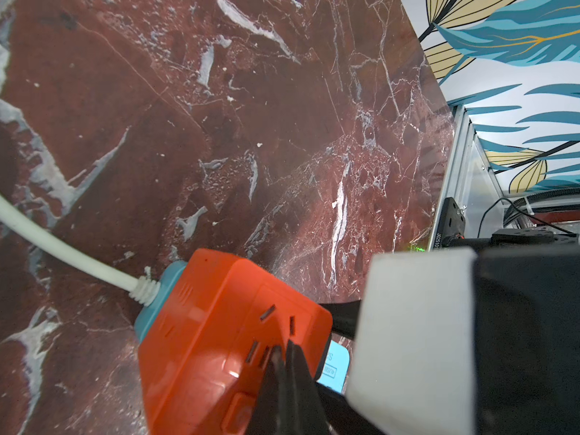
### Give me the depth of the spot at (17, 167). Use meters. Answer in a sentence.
The range from the camera to the spot at (17, 167) is 0.120 m.

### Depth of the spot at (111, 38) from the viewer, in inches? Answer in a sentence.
Along the camera's viewing axis, the spot at (111, 38) is 5.8 in out.

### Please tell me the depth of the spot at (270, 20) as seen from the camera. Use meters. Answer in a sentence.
Relative to the camera, the spot at (270, 20) sits at a depth of 0.226 m.

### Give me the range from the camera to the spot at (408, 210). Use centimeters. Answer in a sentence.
Relative to the camera, the spot at (408, 210) sits at a depth of 35.7 cm.

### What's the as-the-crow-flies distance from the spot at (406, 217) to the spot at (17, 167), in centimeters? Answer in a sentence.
Taking depth into account, the spot at (406, 217) and the spot at (17, 167) are 38.4 cm apart.

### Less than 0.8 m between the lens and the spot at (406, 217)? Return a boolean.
True

